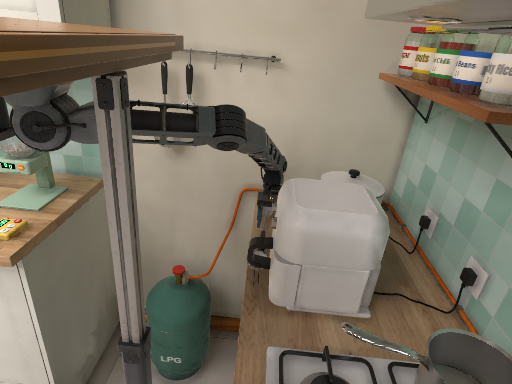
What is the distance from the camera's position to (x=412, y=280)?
1.084m

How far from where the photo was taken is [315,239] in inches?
31.32

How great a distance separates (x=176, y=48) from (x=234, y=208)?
100.7cm

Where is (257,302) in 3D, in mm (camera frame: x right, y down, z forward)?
(4, 312, 934)

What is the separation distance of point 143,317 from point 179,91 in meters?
0.975

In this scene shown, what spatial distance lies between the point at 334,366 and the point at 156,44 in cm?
76.8

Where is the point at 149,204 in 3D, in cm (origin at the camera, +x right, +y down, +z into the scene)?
(-52.3, 6.1, 162.4)

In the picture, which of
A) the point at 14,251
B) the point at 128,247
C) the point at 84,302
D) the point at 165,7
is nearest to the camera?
the point at 128,247

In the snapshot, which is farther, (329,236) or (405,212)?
(405,212)

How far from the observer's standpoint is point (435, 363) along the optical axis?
2.418ft

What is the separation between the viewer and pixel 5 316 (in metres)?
1.192

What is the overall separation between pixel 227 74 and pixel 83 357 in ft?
4.741

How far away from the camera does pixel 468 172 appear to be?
97.7 cm

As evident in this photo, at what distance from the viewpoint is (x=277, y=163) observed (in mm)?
1104

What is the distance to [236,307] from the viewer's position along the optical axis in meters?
1.881

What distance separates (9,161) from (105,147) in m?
0.968

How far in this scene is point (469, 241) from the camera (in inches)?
37.00

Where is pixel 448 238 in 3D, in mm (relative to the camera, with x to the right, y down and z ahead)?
(607, 147, 1043)

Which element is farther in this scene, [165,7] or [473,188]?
[165,7]

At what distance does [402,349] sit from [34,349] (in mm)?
1306

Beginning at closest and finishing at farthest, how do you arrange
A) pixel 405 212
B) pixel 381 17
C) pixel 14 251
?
pixel 381 17, pixel 14 251, pixel 405 212

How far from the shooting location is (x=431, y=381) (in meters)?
0.619

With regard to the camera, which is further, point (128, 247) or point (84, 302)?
point (84, 302)
